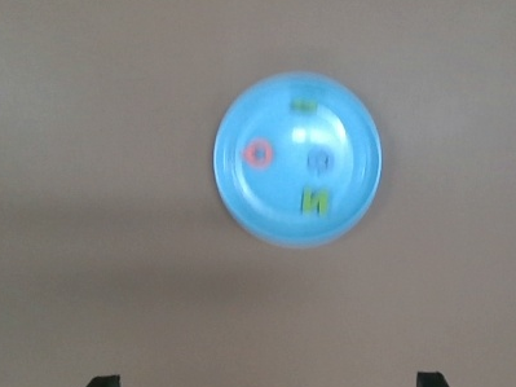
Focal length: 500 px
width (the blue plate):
19.7 cm
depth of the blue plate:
61.0 cm
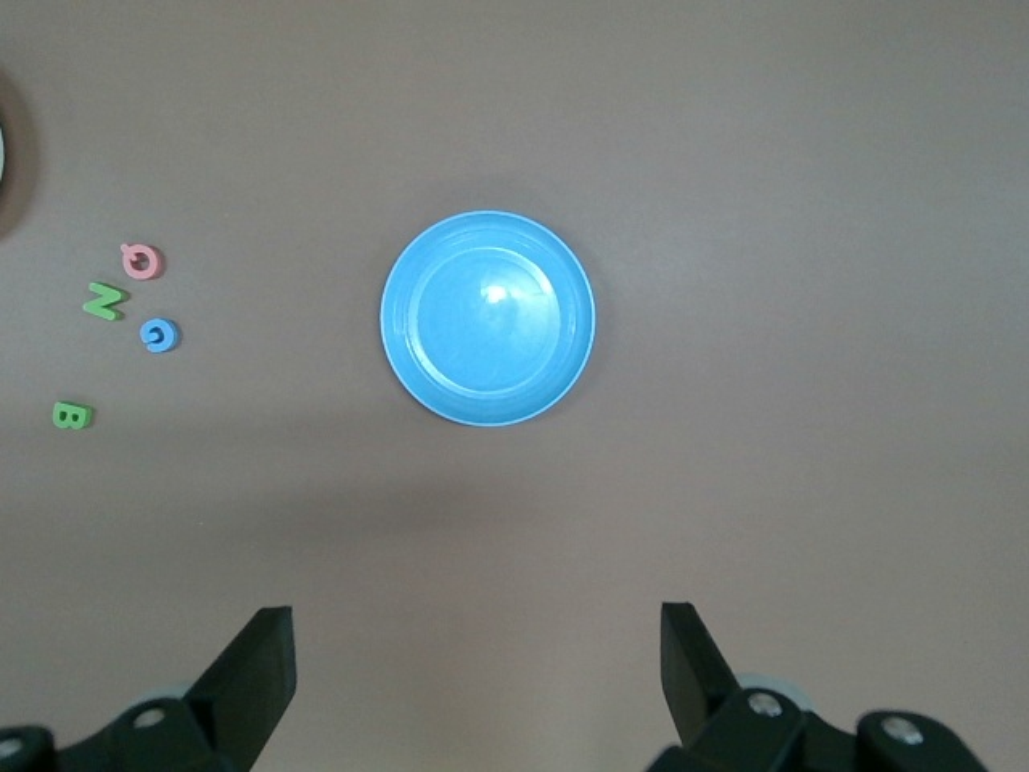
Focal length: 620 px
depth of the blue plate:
59.1 cm
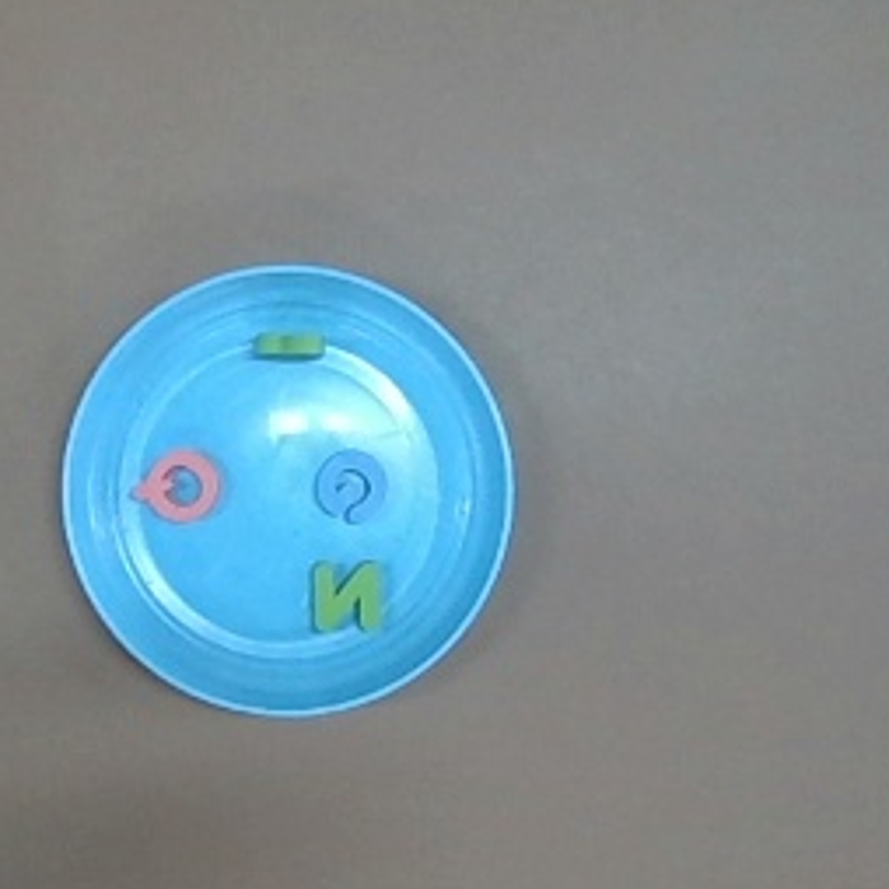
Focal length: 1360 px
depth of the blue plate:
61.2 cm
